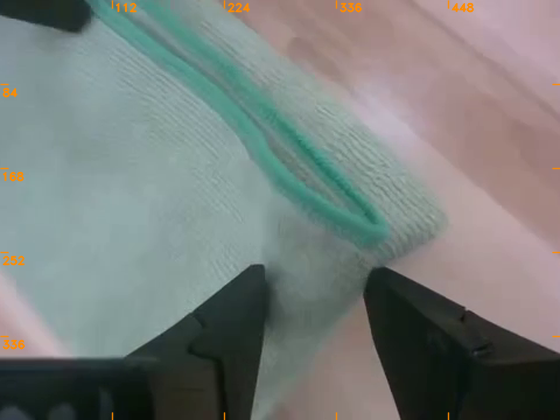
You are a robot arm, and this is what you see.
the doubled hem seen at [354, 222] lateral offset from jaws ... Right: 1.4 cm
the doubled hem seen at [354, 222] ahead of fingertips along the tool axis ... 1.9 cm
